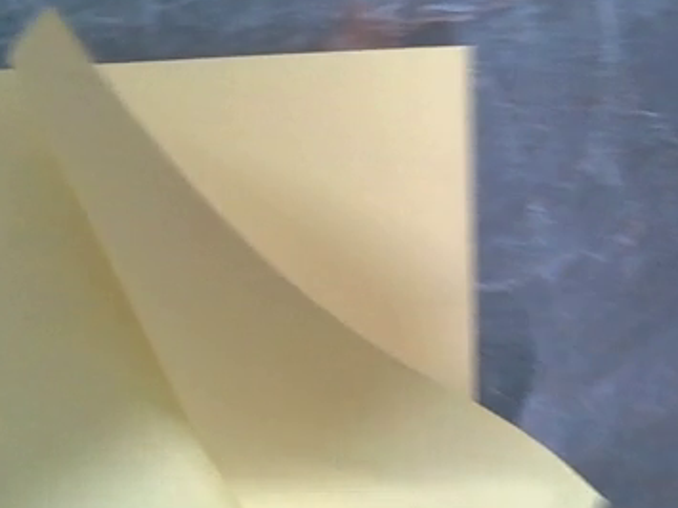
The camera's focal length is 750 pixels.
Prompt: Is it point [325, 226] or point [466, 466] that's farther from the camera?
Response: point [466, 466]

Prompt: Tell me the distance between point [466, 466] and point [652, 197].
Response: approx. 76 millimetres

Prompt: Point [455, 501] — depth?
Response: approx. 144 millimetres

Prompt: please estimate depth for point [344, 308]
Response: approx. 124 millimetres

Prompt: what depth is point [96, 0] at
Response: approx. 95 millimetres

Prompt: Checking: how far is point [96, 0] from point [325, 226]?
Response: approx. 44 millimetres

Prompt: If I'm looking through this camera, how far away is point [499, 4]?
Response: approx. 131 millimetres

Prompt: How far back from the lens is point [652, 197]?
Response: approx. 168 millimetres

